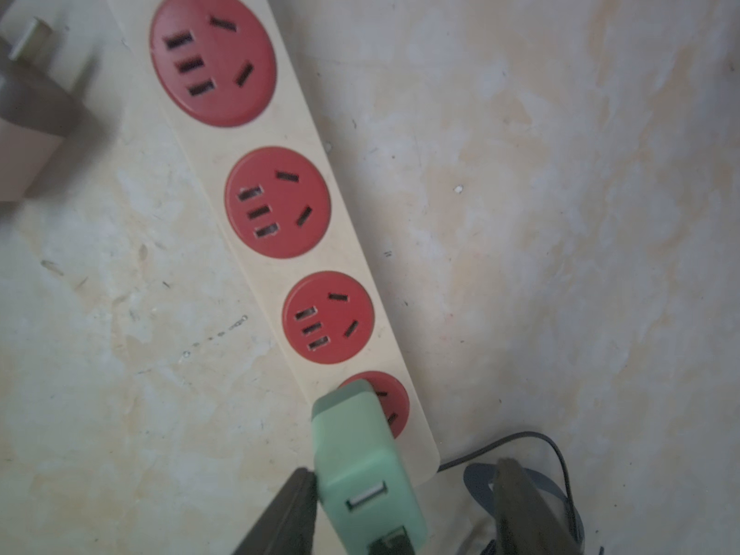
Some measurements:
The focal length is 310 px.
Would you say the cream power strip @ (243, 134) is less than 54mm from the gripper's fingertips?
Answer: No.
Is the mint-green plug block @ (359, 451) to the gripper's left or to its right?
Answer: Left.
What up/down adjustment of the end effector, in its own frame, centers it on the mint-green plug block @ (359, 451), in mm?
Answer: Up by 7mm.
